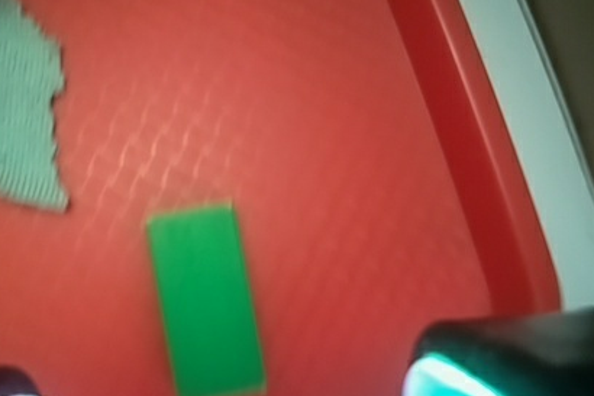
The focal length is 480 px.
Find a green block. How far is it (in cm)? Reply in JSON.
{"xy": [209, 321], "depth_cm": 15.8}
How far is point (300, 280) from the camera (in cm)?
17.1
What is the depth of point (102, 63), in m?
0.171
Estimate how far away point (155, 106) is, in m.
0.171
